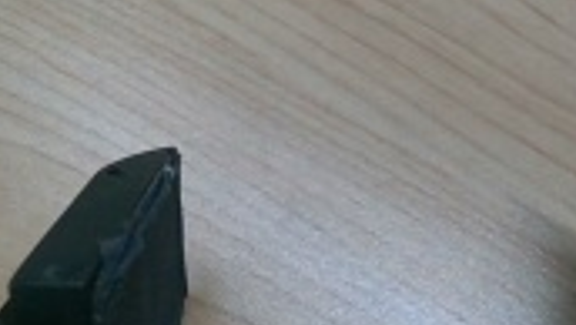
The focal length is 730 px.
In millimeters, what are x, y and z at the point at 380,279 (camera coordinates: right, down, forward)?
(14, 18, 110)

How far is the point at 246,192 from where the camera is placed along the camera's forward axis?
0.120 metres

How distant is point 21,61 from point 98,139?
24 millimetres

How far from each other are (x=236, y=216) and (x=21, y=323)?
0.180 feet

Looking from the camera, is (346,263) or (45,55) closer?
(346,263)

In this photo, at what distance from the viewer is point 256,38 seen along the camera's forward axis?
0.445 feet

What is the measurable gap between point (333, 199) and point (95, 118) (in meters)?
0.045

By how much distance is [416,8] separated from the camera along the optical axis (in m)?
0.137

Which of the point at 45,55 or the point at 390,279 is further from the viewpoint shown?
the point at 45,55

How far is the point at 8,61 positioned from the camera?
13.7 centimetres

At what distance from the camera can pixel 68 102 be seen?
13.2cm

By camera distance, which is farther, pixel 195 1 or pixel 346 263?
pixel 195 1

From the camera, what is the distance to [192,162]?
4.86 inches

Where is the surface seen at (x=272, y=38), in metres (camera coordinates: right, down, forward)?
(-0.003, -0.023, 0.135)

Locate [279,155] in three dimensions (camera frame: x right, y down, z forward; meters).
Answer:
(-0.001, -0.001, 0.123)

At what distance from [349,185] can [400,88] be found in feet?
0.070

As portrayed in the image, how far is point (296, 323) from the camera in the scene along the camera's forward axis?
10.8 centimetres

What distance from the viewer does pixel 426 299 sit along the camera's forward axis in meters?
0.108

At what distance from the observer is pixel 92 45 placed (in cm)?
13.8

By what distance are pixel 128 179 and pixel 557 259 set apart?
0.065 metres
